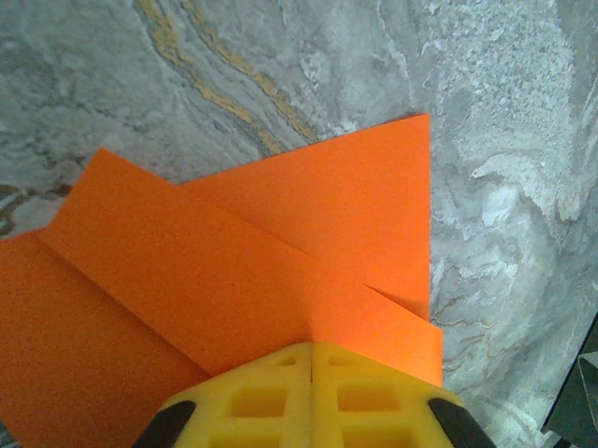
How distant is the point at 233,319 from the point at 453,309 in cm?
9.6

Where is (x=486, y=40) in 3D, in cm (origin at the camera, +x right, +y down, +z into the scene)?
(4.9, -5.0, 9.8)

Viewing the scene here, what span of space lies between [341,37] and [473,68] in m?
0.048

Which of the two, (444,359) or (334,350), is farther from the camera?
(444,359)

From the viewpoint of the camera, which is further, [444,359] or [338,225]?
[444,359]

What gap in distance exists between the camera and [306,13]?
2.53 inches

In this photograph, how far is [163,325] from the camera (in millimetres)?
64

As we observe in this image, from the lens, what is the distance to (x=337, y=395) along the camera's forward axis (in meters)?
0.068

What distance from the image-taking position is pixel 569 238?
0.194 metres

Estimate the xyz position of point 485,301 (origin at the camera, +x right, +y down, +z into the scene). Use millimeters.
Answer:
(76, 32, 152)

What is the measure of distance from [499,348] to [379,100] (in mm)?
158

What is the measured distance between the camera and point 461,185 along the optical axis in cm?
11.3

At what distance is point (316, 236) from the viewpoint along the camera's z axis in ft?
0.260

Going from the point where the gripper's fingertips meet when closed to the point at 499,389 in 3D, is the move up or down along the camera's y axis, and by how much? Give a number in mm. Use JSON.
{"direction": "down", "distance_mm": 58}

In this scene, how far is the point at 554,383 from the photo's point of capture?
0.937ft

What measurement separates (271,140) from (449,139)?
0.058m

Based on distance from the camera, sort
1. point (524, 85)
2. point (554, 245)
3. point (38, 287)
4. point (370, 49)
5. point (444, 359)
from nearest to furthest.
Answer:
point (38, 287) → point (370, 49) → point (524, 85) → point (444, 359) → point (554, 245)

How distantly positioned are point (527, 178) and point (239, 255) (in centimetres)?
12.3

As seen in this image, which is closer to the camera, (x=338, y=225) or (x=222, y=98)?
(x=222, y=98)

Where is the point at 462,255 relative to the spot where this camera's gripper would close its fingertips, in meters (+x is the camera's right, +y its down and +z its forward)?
(0.054, -0.024, 0.035)

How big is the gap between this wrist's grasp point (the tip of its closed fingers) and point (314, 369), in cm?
1.9

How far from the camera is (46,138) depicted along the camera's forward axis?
0.048 m

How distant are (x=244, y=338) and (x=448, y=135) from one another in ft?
0.246

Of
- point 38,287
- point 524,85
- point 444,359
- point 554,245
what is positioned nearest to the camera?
point 38,287

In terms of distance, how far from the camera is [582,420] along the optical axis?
292mm

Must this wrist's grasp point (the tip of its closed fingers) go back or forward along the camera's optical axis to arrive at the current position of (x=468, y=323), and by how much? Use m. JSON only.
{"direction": "forward", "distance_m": 0.056}

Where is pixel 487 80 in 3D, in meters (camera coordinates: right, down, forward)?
(0.052, -0.041, 0.104)
